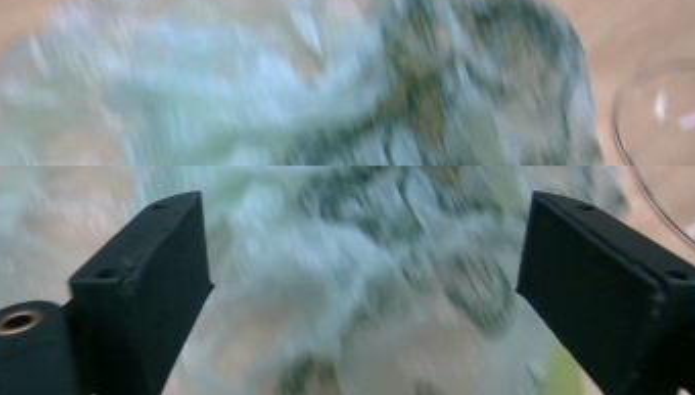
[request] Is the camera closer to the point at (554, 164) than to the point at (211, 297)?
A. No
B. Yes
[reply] A. No
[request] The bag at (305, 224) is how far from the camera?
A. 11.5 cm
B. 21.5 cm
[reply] B. 21.5 cm
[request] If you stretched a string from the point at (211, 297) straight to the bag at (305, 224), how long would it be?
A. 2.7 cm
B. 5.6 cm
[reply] B. 5.6 cm
